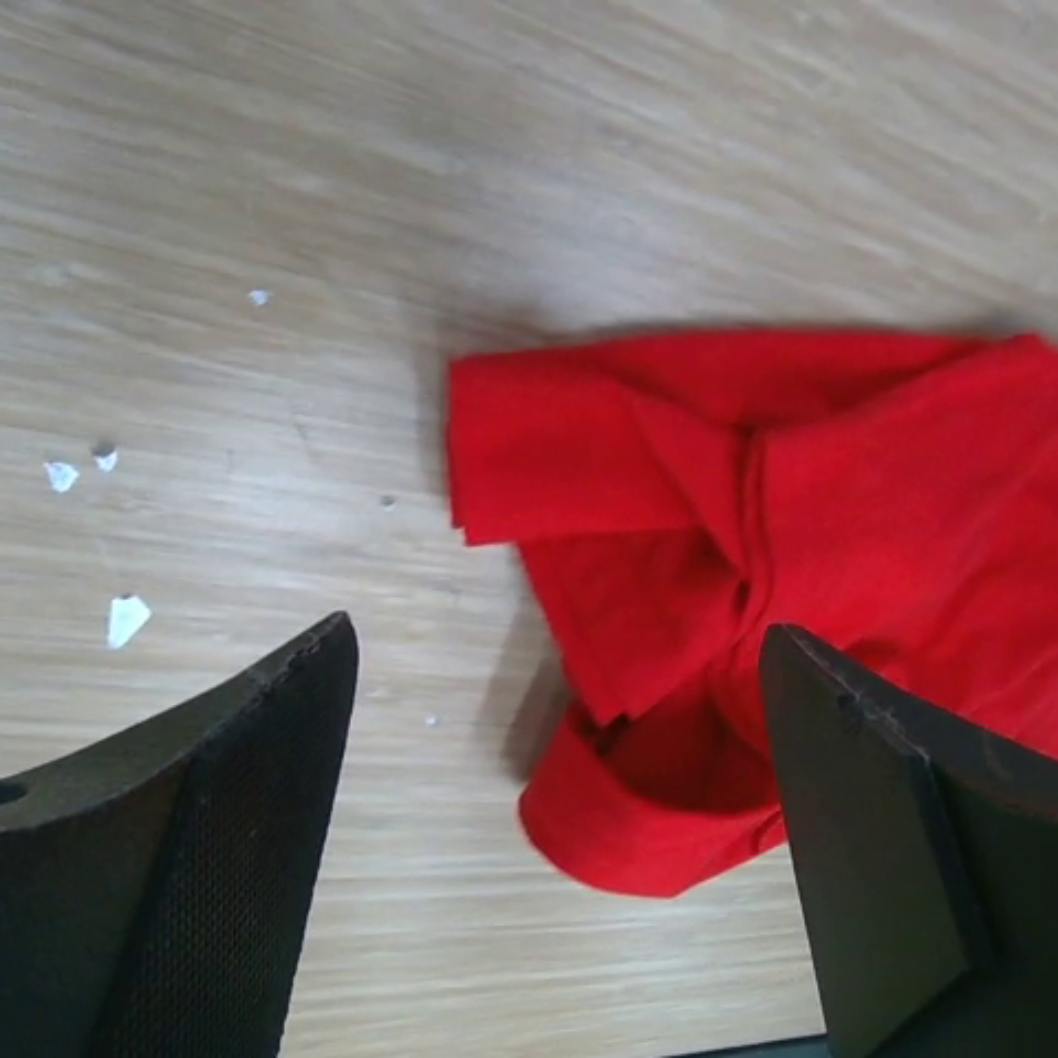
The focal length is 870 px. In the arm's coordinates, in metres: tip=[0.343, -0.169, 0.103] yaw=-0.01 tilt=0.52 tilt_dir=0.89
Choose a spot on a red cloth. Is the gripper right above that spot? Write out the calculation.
Red cloth: pixel (1039, 541)
Spot straight below the gripper: (464, 478)
Offset right in the picture ≈ 0.189 m
Offset up in the picture ≈ -0.047 m
Picture right, in the arm's axes = (cos(yaw), sin(yaw)) = (cos(-0.01), sin(-0.01)) = (1.000, -0.010)
Picture up, in the arm's axes = (-sin(yaw), cos(yaw)) = (0.010, 1.000)
Move = offset right * picture right + offset up * picture up = 0.189 * (1.000, -0.010) + (-0.047) * (0.010, 1.000) = (0.189, -0.049) m
Goal = tip + move = (0.343, -0.169) + (0.189, -0.049) = (0.532, -0.218) m
Length of the move = sqrt(0.189^2 + (-0.049)^2) = 0.195 m
Lined up (within 0.02 m)? 0.195 >= 0.02, so no
